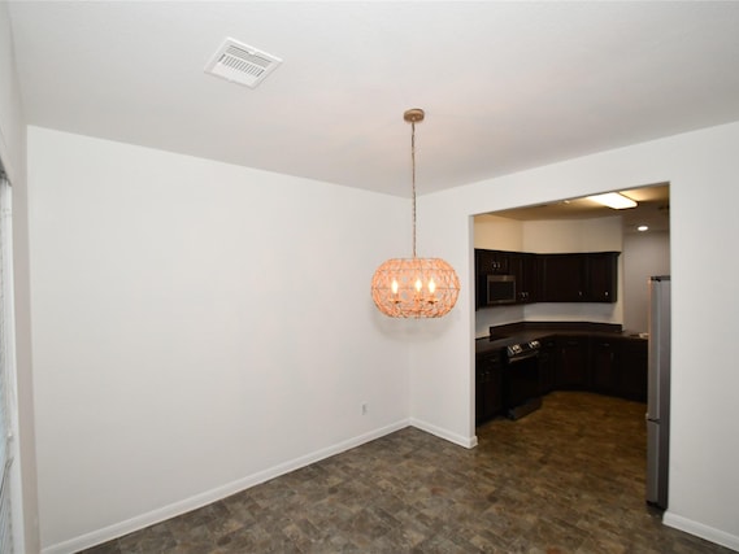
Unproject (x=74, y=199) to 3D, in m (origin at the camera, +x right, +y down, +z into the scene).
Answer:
(-2.02, -0.53, 2.49)

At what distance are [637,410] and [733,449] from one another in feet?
9.81

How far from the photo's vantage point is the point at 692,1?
137 cm

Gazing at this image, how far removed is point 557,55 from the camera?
1.66 m

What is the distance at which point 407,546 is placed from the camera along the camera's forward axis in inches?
99.4

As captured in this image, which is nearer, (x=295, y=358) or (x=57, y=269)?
(x=57, y=269)

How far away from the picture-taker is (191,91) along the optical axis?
1.96 meters

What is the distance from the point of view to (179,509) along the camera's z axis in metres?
2.86

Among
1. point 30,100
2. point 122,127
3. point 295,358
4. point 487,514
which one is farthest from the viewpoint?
point 295,358

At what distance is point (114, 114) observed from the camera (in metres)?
2.22

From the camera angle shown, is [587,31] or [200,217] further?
[200,217]

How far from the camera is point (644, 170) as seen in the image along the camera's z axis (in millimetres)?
2772

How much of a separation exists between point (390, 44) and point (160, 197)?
2149 millimetres

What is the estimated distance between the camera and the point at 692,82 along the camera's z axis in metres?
1.92

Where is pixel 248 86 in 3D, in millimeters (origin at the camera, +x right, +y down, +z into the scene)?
(-635, -1003, 1905)

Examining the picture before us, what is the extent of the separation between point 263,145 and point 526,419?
4.50 metres

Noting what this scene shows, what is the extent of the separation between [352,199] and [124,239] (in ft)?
7.31

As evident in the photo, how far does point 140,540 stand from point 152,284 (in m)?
1.83

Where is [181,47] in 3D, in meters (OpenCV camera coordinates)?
(-0.82, -1.01, 1.59)

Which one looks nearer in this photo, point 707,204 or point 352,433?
point 707,204

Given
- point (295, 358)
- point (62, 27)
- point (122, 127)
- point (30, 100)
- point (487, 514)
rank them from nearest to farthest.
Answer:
point (62, 27) → point (30, 100) → point (122, 127) → point (487, 514) → point (295, 358)

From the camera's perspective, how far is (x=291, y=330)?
3562 mm

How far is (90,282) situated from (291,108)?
1.85m
